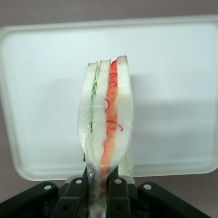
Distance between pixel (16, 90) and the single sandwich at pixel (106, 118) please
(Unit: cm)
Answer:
23.1 centimeters
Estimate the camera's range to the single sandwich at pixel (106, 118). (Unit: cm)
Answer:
14.1 centimeters
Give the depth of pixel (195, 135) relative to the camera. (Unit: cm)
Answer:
30.8 centimeters
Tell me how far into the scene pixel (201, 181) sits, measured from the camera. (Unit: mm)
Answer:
327 millimeters
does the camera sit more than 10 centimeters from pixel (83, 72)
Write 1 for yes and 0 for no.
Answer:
1
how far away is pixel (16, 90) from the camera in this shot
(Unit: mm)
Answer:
308 millimeters
